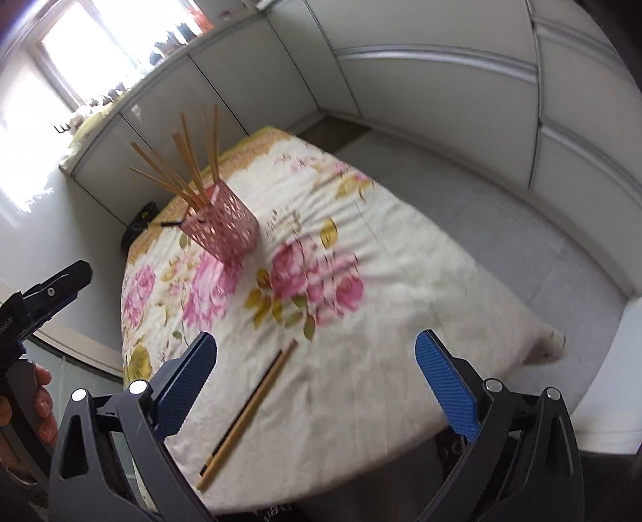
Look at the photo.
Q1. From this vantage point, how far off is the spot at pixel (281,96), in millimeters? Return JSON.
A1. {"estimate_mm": 1026}

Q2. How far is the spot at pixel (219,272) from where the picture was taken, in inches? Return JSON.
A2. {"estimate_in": 14.7}

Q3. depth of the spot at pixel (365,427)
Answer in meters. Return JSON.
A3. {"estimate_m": 0.176}

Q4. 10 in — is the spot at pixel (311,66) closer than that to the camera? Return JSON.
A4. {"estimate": false}

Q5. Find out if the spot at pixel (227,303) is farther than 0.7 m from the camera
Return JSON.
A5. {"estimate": false}

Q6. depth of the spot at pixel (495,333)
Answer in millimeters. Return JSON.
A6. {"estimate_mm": 166}

